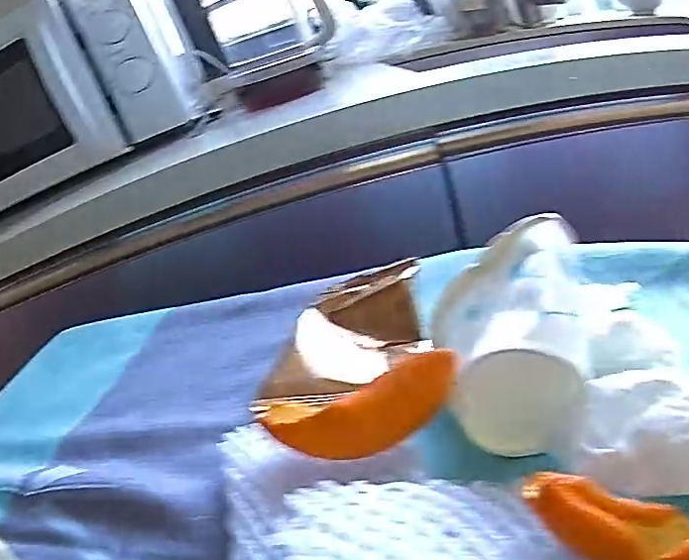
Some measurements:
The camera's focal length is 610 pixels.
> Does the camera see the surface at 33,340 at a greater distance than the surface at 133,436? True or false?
true
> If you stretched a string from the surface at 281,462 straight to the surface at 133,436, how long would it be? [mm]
119
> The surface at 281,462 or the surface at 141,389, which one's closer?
surface at 281,462
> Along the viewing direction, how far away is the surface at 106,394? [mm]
363
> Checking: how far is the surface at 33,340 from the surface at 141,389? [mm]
361
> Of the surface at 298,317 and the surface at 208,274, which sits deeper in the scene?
surface at 208,274
